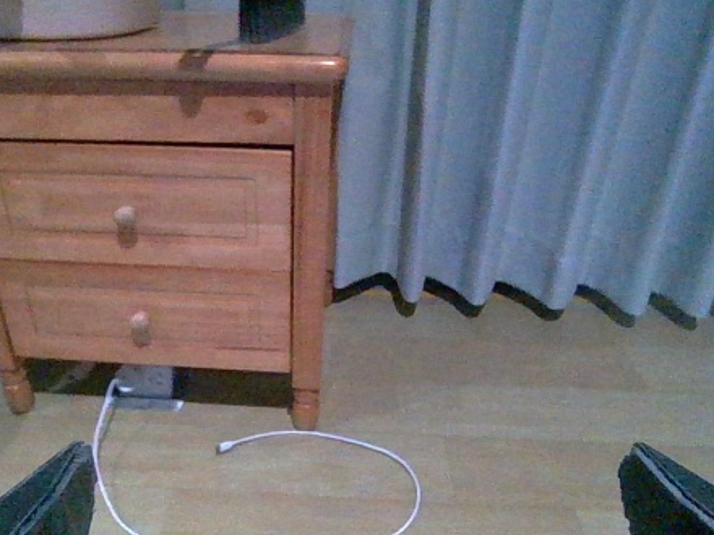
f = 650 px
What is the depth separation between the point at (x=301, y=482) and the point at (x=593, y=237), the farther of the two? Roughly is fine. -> 0.25 m
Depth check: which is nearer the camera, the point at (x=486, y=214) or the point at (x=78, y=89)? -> the point at (x=78, y=89)
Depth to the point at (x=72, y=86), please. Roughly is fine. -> 0.68 m
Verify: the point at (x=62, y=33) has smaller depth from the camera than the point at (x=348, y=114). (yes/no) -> yes
